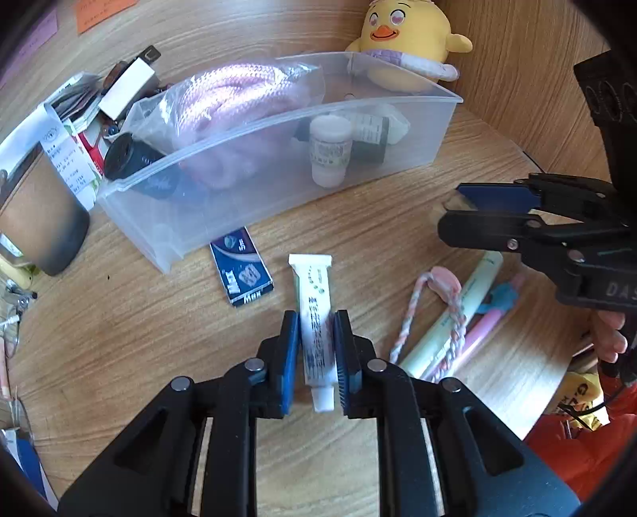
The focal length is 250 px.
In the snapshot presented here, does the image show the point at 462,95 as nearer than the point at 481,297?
No

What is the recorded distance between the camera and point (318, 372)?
107mm

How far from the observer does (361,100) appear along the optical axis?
119mm

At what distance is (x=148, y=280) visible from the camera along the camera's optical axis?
14.3 cm

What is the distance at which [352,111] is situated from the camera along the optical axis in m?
0.121

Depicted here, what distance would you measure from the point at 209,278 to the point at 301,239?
6.5 centimetres

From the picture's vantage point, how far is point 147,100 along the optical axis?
0.156m

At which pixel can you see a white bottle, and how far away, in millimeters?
(328,150), 141 millimeters

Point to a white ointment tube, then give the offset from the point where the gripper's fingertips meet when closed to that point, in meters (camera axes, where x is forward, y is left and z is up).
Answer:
(313, 314), offset (-0.010, 0.002, 0.006)

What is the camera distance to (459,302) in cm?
11.6

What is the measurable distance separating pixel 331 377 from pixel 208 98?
0.462ft

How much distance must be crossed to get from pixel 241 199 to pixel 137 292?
101 mm

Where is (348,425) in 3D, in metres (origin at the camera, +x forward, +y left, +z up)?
(0.100, -0.015, -0.084)

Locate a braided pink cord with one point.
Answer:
(457,321)

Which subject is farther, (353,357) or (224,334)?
(224,334)

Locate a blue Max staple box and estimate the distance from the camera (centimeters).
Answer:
(241, 273), 13.8 centimeters

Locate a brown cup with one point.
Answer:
(40, 214)

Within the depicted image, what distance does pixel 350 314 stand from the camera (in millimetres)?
132

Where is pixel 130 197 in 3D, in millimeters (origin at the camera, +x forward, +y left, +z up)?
(91, 92, 29)

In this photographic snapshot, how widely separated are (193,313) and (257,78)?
0.133m

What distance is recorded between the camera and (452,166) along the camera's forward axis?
0.206 m

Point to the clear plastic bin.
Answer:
(279,159)

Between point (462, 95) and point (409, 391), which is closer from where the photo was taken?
point (409, 391)
